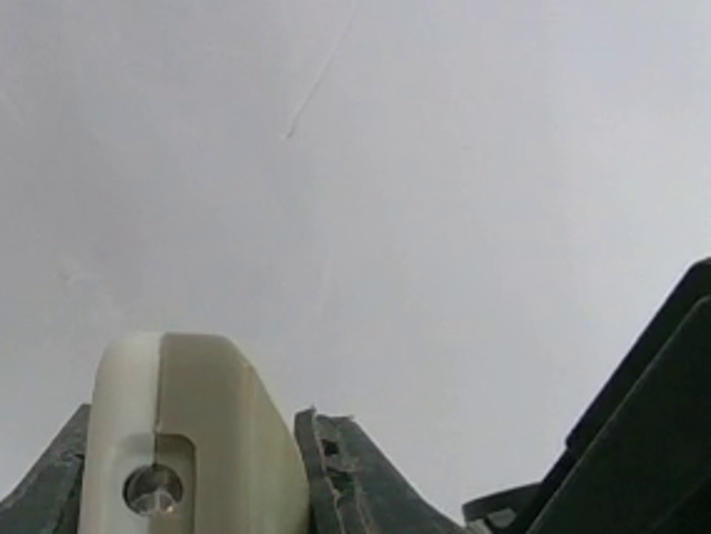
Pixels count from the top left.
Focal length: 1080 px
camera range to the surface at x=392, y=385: 0.808 m
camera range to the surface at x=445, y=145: 0.767 m
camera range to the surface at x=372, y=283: 0.784 m
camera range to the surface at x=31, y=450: 0.770 m
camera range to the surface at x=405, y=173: 0.767 m
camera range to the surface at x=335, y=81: 0.741 m
